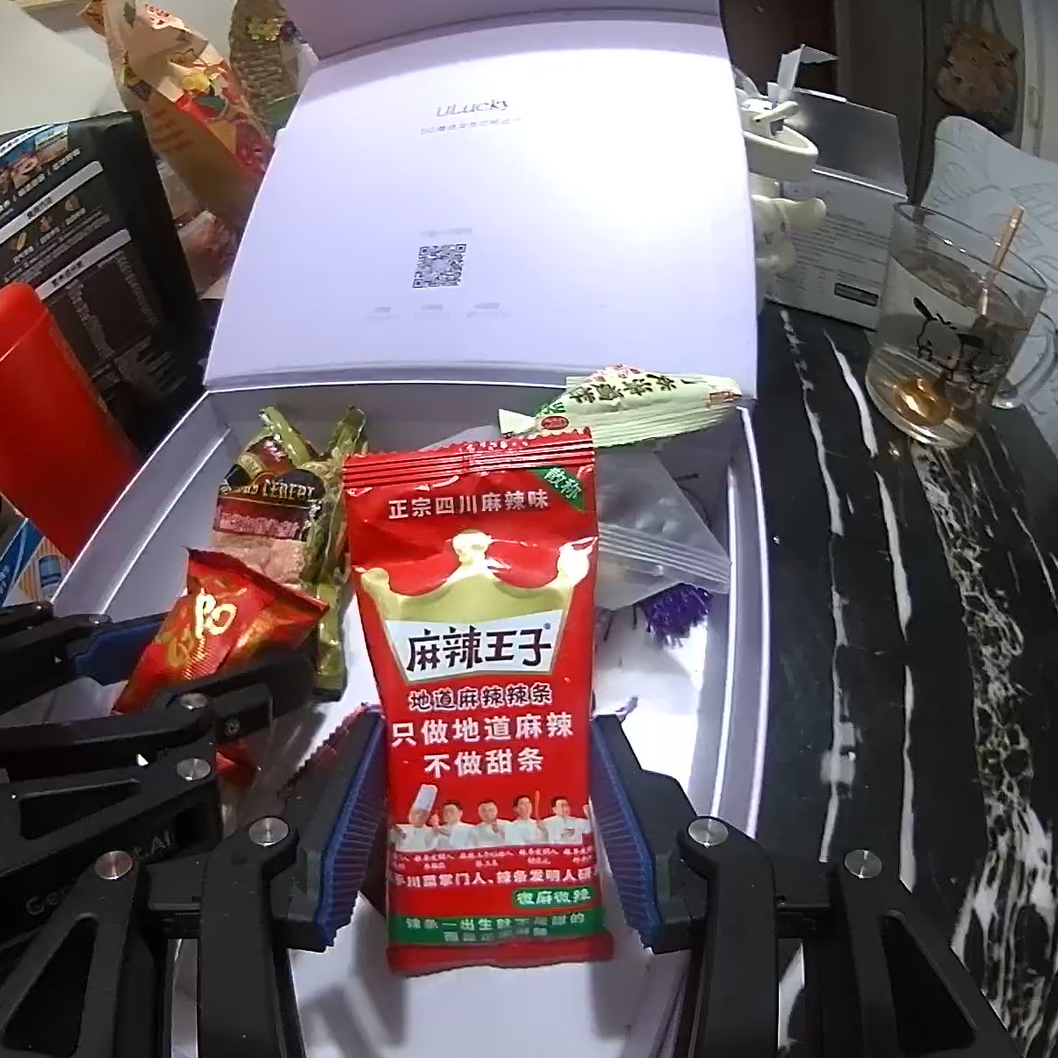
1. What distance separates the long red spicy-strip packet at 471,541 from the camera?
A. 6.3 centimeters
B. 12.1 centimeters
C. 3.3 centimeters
B. 12.1 centimeters
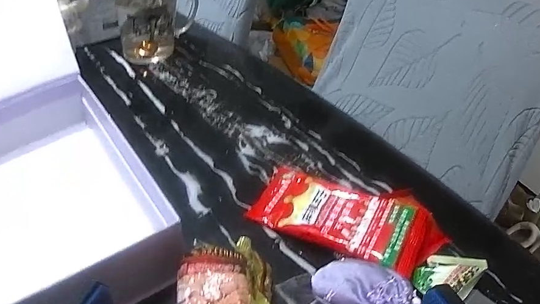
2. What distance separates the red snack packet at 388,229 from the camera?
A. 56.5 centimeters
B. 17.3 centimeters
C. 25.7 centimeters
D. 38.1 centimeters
C. 25.7 centimeters
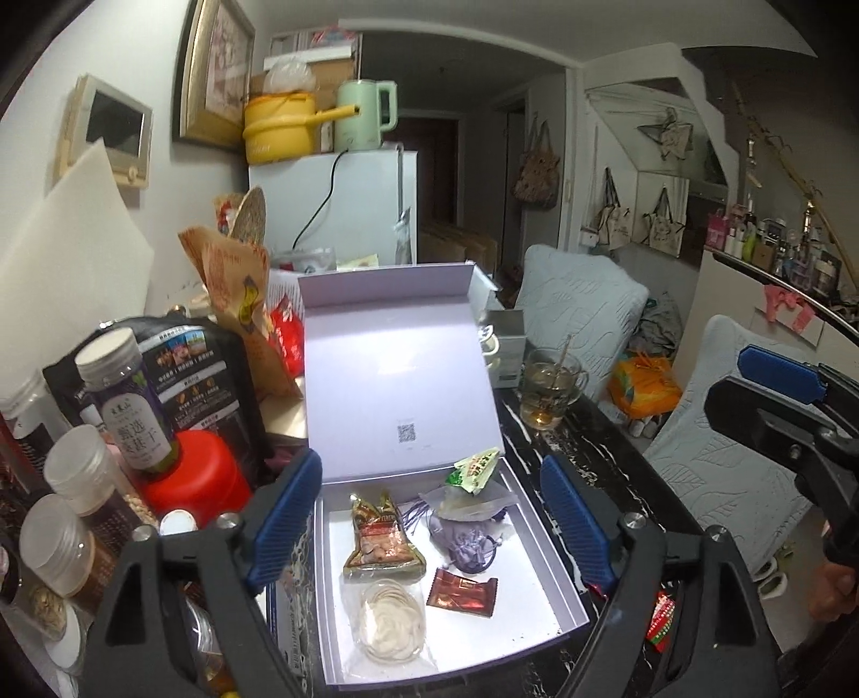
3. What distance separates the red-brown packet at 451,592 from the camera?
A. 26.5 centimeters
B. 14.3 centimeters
A. 26.5 centimeters
